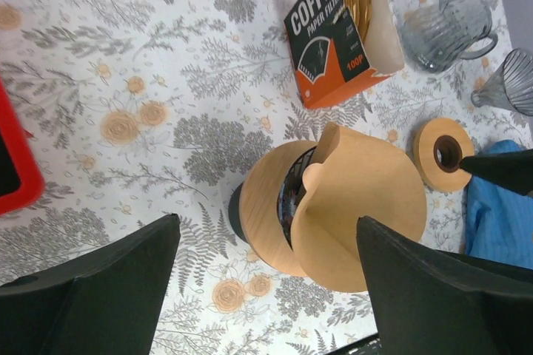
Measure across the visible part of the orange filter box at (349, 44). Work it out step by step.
Real size ≈ 14.1 cm
Opposite edges: (292, 58), (397, 34)
Size in pixels = √((397 - 292)² + (58 - 34)²) = 108 px
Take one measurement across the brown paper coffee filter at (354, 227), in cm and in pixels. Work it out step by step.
Real size ≈ 10.3 cm
Opposite edges: (333, 290), (384, 141)
Size in pixels = √((384 - 333)² + (290 - 141)²) = 157 px
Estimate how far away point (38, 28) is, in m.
0.345
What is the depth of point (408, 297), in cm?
9.5
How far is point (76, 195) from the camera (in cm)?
34.4
